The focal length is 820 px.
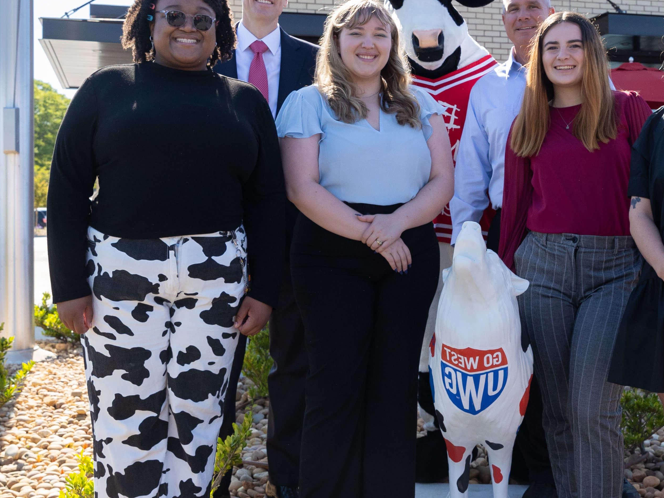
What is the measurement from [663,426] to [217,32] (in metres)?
3.12

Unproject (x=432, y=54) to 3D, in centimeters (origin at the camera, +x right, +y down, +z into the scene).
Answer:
(46, -88, 366)

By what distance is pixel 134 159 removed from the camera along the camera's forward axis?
2517mm

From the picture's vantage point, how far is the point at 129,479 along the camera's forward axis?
2.66 metres

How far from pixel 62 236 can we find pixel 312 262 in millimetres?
778

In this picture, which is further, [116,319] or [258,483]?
[258,483]

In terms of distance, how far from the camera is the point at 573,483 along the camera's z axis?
2795mm

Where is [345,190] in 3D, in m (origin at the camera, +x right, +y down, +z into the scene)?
(0.05, -0.20, 2.72)

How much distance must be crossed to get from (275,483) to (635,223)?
5.79 feet

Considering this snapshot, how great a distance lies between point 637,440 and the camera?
12.5 ft

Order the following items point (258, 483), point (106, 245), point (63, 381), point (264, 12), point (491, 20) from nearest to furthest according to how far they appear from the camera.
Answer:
1. point (106, 245)
2. point (264, 12)
3. point (258, 483)
4. point (63, 381)
5. point (491, 20)

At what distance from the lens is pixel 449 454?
2.72 m

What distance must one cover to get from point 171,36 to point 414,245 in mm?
1028

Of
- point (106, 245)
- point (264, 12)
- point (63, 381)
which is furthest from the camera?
point (63, 381)

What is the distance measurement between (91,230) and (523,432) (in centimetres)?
197

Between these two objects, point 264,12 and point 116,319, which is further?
point 264,12

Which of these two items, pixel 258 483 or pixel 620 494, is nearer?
pixel 620 494

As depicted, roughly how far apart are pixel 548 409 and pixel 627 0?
917 centimetres

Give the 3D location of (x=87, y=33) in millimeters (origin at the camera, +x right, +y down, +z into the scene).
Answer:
(-2642, -2348, 9116)

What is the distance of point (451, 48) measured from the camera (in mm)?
3664

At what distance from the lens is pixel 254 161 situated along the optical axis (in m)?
2.65

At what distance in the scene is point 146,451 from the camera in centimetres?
265

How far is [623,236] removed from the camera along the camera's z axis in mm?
2654
